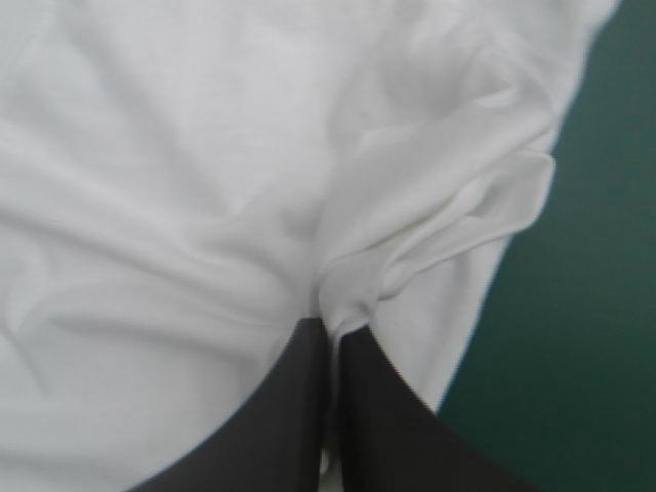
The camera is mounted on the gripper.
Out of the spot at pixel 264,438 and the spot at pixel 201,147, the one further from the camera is the spot at pixel 201,147.
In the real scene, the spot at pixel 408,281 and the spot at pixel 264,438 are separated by 10.8 cm, point to point.
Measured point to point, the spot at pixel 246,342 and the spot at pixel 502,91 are 12.9 cm apart.
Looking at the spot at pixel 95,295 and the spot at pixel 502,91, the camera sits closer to the spot at pixel 502,91.
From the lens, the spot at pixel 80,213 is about 19.7 cm away.
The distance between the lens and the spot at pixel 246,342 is 19.7 cm.
